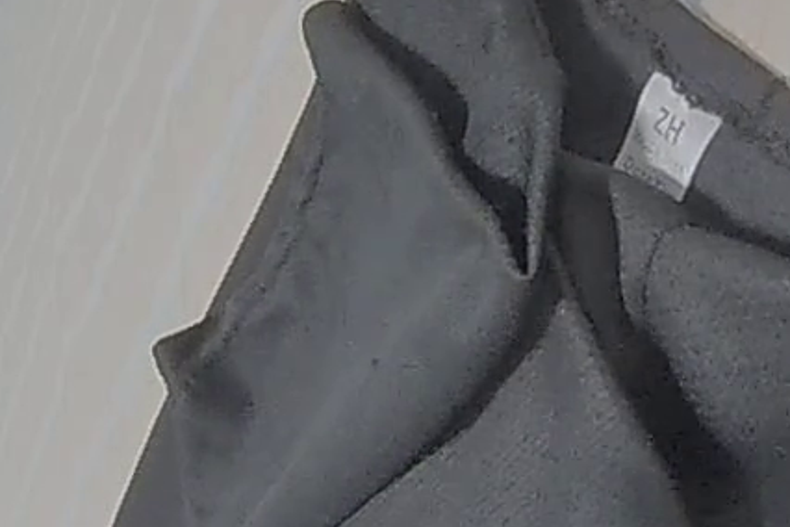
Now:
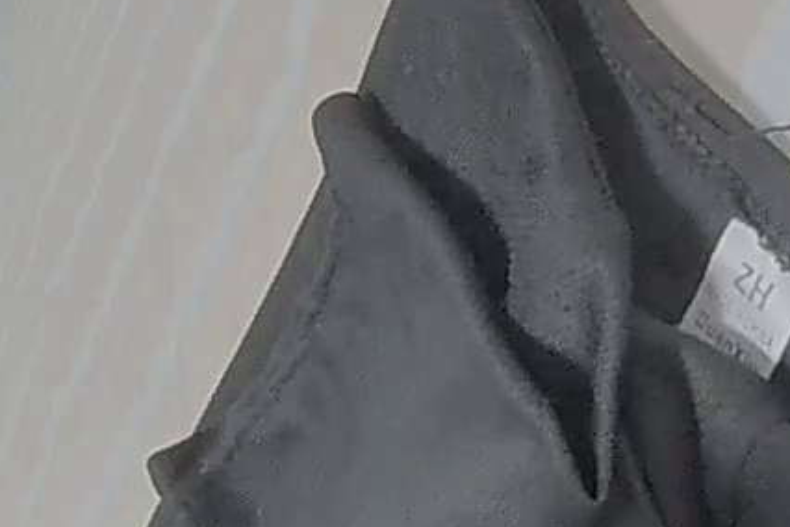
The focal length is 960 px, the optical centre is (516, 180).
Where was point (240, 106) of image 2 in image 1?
[240, 42]
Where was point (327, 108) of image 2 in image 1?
[315, 14]
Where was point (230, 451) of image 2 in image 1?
[229, 336]
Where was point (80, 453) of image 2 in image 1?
[89, 388]
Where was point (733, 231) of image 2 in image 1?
[653, 82]
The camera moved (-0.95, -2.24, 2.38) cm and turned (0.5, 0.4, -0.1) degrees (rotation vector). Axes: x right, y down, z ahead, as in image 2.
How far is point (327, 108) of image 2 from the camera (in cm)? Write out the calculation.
In image 1: (315, 14)
Lens distortion: small
Without the rotation = (315, 14) rotated by (-0.5, -0.4, 0.1) degrees = (309, 22)
Shift in y = 22 - 108 = -86 px
Pixels from centre = 22 - 180 = -158 px
Depth = (focal length * move down - pixels from centre * move ahead) / shift = (960 * (-2.24) - (-158) * 2.38) / (-86) = (-2150.4 - (-376.04)) / (-86) = -1774.36 / (-86) = 20.6 cm
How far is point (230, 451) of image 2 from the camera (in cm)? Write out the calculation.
In image 1: (229, 336)
Lens distortion: too large to triangulate
Depth by eye: about 23.0 cm
